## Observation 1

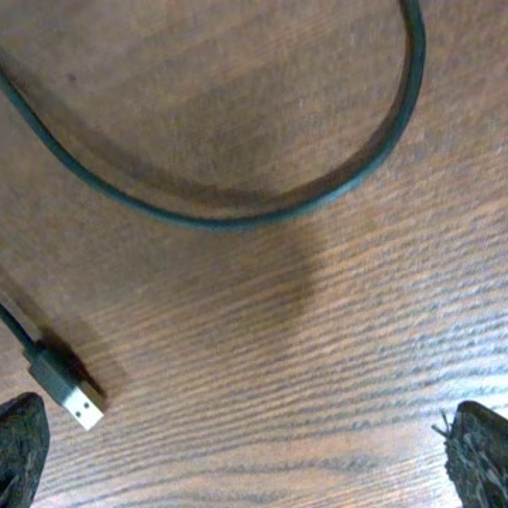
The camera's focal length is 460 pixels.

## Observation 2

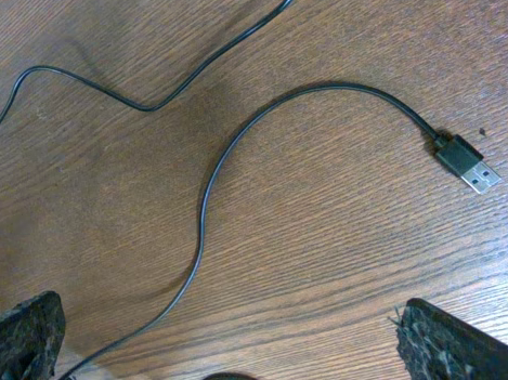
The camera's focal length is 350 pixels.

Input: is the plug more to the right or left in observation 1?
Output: left
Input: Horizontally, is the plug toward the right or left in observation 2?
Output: right
